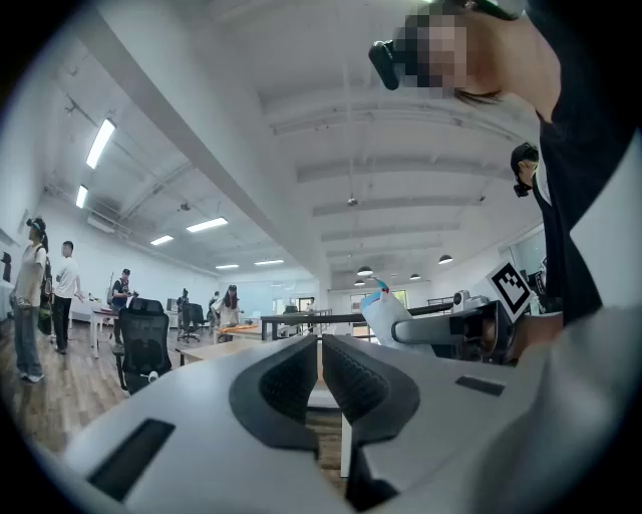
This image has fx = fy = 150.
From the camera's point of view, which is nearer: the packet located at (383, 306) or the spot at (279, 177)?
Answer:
the packet located at (383, 306)
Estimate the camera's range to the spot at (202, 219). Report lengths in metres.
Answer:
~4.036 m
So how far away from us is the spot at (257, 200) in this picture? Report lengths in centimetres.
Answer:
~158.6 cm
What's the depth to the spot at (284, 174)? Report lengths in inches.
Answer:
~95.0 in
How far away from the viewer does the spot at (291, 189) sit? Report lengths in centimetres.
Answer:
~276.8 cm
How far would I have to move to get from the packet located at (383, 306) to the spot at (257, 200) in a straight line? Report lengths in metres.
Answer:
~1.772 m
